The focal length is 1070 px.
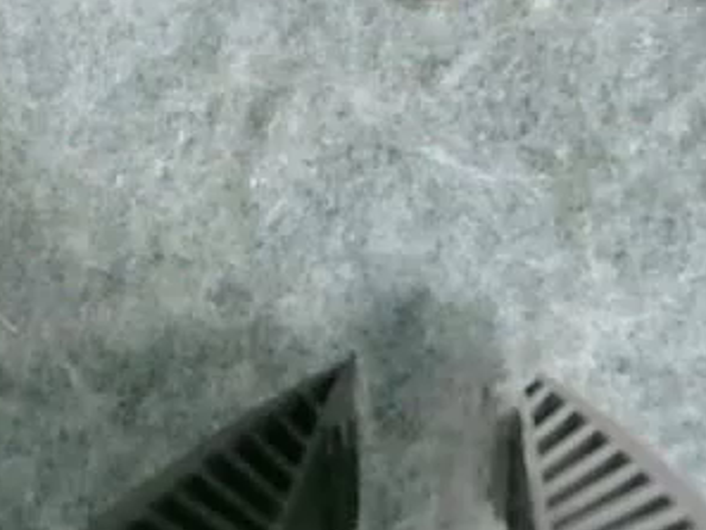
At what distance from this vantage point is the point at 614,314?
12.8 centimetres

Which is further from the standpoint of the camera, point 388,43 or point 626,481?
point 388,43

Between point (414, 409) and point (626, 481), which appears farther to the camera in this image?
point (414, 409)

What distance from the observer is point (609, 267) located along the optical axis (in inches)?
5.07

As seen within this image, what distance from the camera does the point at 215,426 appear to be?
13.9cm

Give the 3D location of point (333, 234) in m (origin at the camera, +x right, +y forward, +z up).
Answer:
(-0.002, 0.136, 0.004)

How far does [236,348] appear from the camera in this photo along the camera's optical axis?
138mm

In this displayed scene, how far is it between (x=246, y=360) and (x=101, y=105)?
0.039 metres

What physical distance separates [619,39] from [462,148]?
0.023 meters

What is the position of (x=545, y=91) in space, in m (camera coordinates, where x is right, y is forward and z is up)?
(0.024, 0.131, 0.021)

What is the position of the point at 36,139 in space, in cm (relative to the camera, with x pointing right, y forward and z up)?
(-4.2, 14.4, 1.7)

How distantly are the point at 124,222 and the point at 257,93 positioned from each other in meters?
0.024

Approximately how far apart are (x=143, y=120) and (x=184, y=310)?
0.026 m

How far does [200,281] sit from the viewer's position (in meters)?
0.139

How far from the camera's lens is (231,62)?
5.47 inches

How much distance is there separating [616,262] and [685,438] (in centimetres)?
2.2

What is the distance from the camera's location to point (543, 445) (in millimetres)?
110

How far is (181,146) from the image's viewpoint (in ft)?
0.459

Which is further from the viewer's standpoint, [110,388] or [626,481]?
[110,388]

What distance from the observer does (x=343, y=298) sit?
0.135 meters
